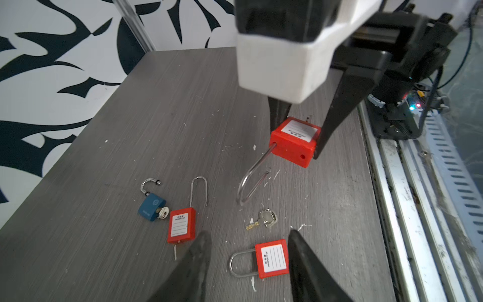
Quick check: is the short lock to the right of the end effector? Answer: yes
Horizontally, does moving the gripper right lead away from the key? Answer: no
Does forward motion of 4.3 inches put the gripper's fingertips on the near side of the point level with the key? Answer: yes
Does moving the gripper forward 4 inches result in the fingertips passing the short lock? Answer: yes
